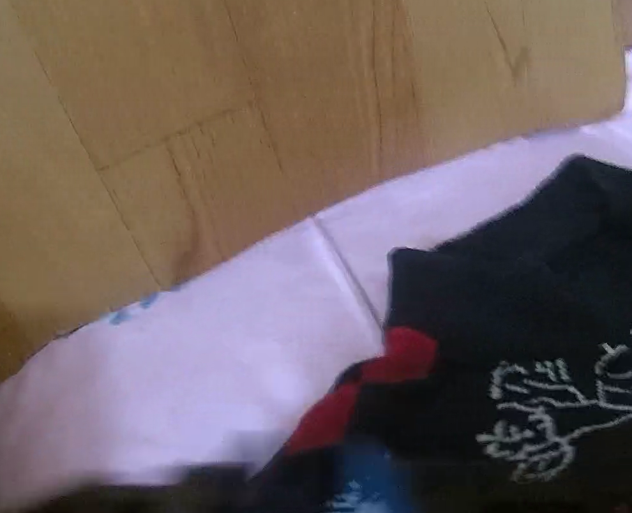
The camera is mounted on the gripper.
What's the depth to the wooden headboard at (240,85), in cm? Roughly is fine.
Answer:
The wooden headboard at (240,85) sits about 25 cm away.
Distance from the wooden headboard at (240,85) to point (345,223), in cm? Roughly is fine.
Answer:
The distance is about 10 cm.
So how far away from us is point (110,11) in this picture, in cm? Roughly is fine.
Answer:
20 cm or so.
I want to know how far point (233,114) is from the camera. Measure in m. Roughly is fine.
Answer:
That's 0.25 m.
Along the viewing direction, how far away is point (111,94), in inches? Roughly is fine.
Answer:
It's 9 in away.
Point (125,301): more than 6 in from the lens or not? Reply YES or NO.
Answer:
YES
